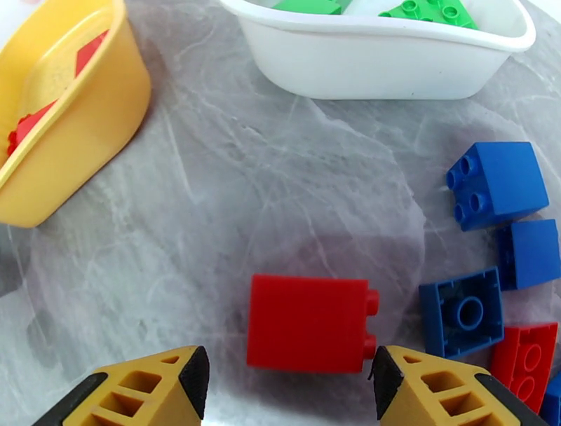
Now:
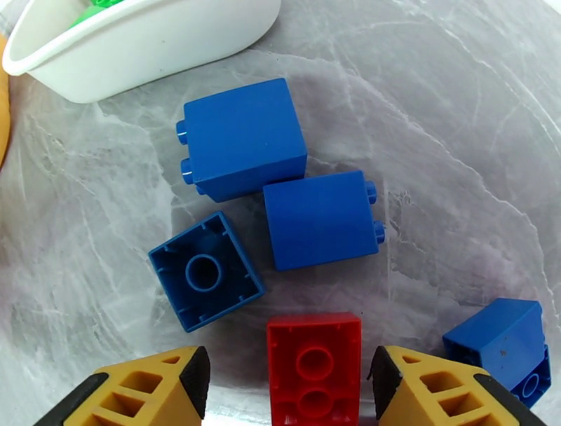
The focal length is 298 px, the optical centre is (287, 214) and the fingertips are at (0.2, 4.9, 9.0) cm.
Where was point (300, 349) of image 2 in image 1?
[528, 347]
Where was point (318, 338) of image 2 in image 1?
[538, 338]
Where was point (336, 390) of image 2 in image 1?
[537, 378]
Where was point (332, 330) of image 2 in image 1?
[544, 331]
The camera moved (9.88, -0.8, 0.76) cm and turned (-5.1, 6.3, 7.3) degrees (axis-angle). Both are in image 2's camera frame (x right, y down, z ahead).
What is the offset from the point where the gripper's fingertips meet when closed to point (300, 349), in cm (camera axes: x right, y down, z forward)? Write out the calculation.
Same point in image 1: (528, 347)
Lens distortion: too large to triangulate
Estimated depth ≈ 9.3 cm
Right of the camera ≈ 0.4 cm
Down from the camera ≈ 4.6 cm
From the fingertips = (right, down, depth) − fingertips = (0.4, 4.6, 9.3) − (0.2, 4.9, 9.0) = (0.2, -0.3, 0.3) cm
Would closing now pinch that exact spot? yes
